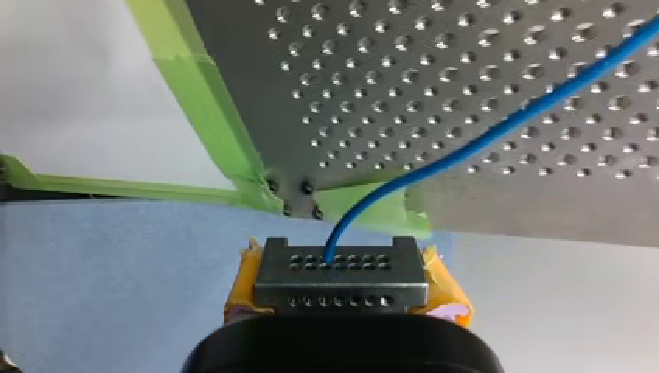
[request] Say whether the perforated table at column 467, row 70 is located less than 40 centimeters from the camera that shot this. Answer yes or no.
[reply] yes
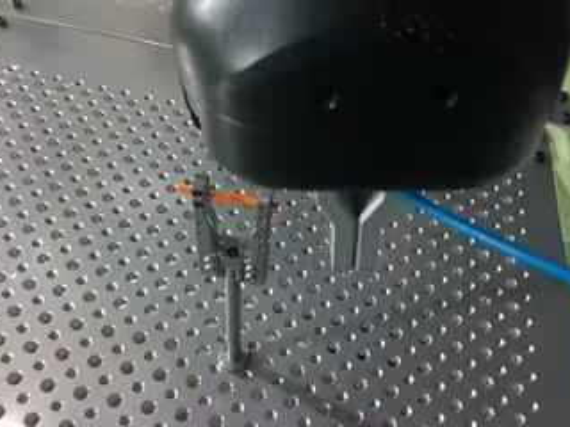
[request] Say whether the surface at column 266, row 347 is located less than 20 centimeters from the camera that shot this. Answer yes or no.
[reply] no
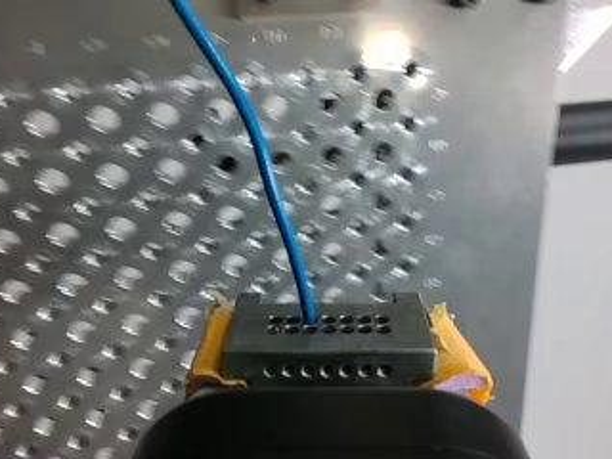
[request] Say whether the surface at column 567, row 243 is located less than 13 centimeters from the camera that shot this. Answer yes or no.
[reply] no
